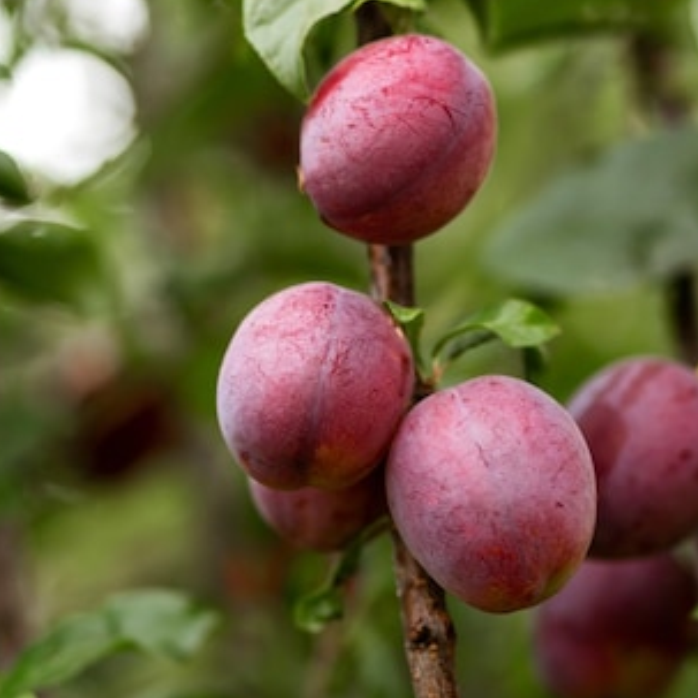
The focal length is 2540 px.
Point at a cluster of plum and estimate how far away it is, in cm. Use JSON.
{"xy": [480, 431], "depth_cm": 48.9}
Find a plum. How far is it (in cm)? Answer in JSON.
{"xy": [494, 491], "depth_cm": 48.6}
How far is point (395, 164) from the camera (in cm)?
50.8
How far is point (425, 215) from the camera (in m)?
0.52
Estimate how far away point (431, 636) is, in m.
0.49
